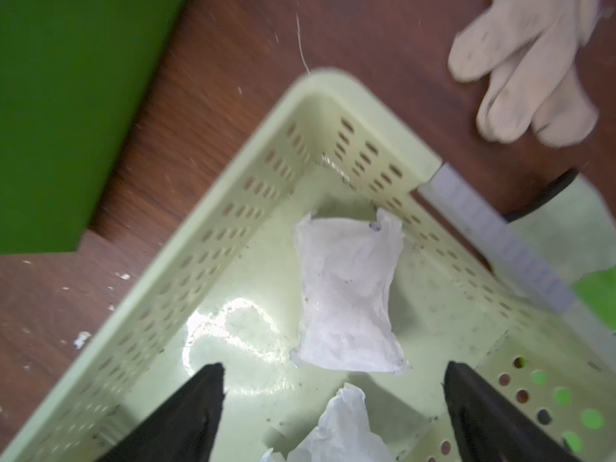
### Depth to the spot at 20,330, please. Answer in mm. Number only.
203

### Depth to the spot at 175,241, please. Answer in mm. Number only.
112

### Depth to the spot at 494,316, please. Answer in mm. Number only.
187

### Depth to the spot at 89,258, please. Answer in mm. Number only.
201

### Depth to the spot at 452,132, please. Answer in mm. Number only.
192

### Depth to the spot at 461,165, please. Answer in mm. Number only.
193

